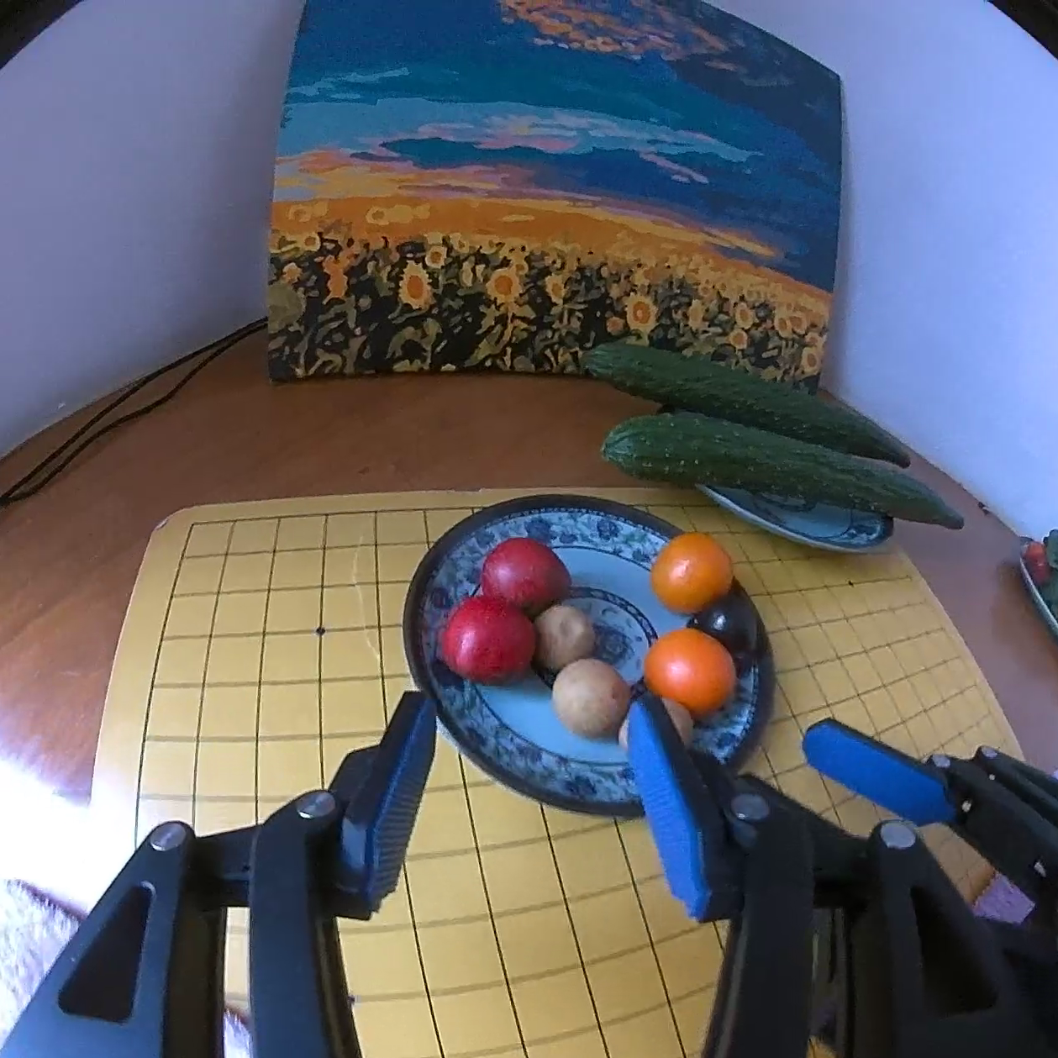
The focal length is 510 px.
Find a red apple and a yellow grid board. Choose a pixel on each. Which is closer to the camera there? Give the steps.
Red apple: at (486, 635), depth ≈ 16.3 cm
Yellow grid board: at (533, 954), depth ≈ 12.3 cm
Depths: 12.3 < 16.3
Closer to the camera: yellow grid board
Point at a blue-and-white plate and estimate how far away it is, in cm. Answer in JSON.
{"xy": [509, 729], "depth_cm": 16.9}
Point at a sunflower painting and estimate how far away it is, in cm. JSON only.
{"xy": [505, 183], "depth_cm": 28.0}
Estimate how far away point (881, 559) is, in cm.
28.5
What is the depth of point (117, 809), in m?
0.121
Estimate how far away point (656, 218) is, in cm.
31.7
